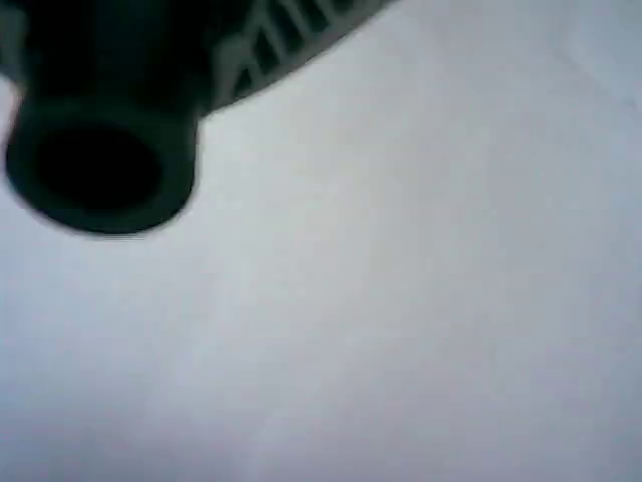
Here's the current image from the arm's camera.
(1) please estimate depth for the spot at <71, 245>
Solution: 198 mm
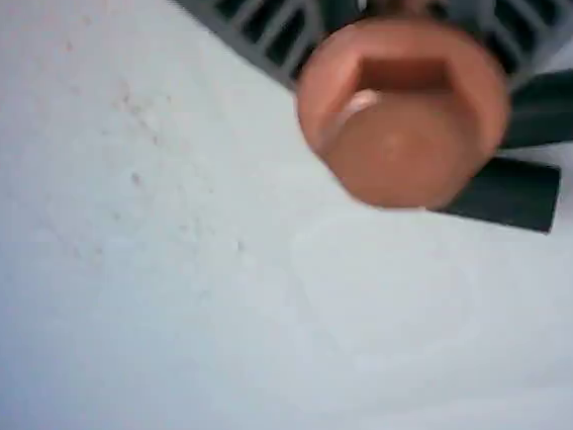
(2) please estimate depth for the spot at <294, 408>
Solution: 214 mm
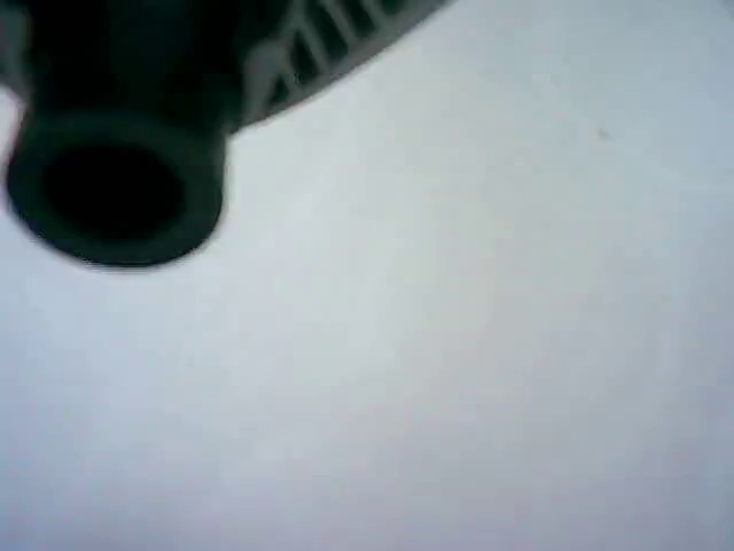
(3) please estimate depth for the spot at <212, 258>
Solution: 202 mm
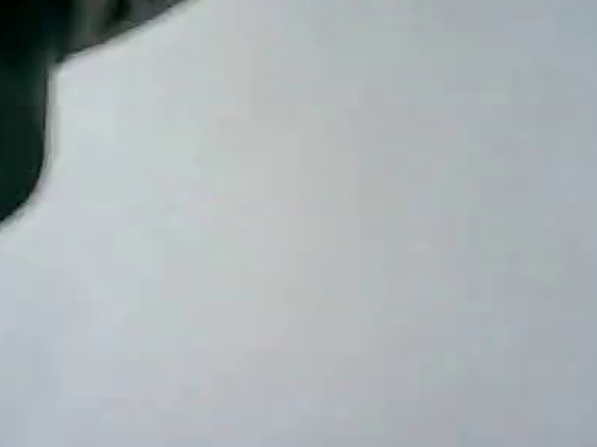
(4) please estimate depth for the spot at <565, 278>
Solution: 204 mm
